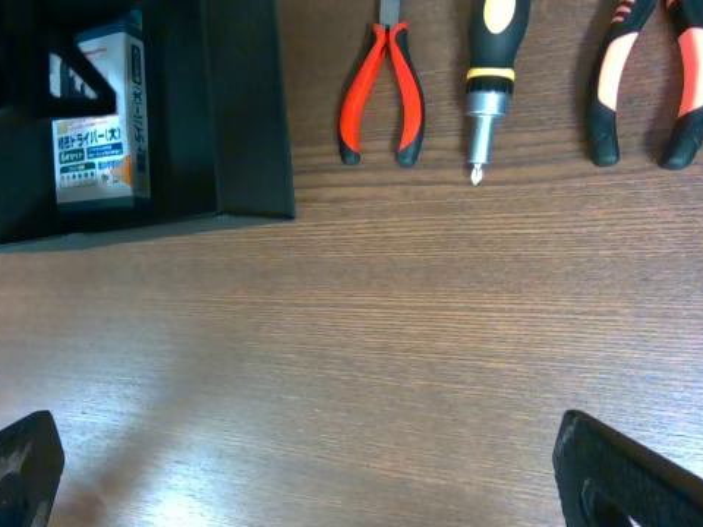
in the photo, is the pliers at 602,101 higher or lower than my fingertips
Higher.

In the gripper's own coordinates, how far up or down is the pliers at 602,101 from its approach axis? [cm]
4.7 centimeters up.

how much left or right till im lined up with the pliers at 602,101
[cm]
14.1 centimeters right.

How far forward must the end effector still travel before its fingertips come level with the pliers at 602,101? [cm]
Approx. 17.3 centimeters.

